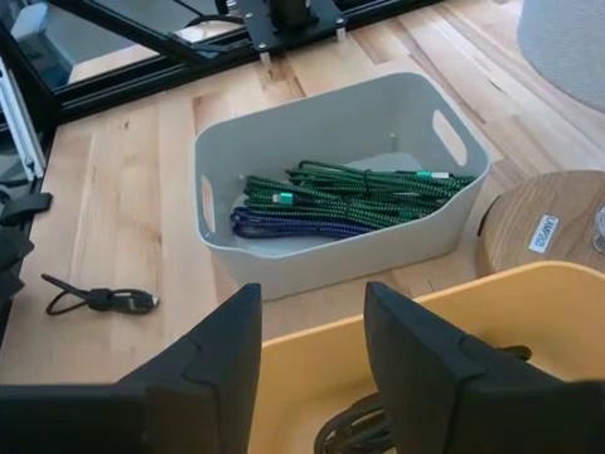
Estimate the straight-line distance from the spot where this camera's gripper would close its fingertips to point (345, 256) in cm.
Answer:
17.5

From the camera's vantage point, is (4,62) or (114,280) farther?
(4,62)

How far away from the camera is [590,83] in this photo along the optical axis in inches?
5.79

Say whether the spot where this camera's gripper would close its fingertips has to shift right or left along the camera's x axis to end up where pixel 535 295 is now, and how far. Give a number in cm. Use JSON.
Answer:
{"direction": "right", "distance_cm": 11.9}

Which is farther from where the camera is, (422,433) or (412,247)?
(412,247)

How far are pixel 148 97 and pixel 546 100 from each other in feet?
1.565

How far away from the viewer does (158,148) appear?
18.66 inches

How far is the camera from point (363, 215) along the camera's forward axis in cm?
32.1

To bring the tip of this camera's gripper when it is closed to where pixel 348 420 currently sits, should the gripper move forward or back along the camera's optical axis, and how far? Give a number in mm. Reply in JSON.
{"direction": "forward", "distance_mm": 113}

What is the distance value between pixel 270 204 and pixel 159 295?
121 millimetres

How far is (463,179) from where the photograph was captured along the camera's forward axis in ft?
0.931

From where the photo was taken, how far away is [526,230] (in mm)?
282

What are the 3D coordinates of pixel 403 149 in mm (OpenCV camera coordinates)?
(93, -71, 381)

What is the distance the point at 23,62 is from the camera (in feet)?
1.594

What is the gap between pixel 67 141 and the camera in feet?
1.705

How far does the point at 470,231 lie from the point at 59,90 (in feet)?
1.903

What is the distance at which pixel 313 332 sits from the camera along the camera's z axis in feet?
0.683

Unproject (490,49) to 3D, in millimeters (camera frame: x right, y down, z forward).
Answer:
(216, -203, 480)

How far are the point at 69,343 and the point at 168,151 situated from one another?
23.5cm

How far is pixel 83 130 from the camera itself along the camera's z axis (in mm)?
531

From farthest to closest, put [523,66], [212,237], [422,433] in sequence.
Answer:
1. [523,66]
2. [212,237]
3. [422,433]

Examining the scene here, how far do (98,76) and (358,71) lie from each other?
0.378 metres

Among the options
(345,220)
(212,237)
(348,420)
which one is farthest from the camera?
(345,220)

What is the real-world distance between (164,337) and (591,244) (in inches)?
11.96

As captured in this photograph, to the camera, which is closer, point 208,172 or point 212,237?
point 212,237

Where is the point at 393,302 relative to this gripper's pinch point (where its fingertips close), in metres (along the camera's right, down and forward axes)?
(0.016, -0.002, -0.017)

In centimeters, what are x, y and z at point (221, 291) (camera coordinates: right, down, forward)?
(-6.7, 5.3, 33.0)
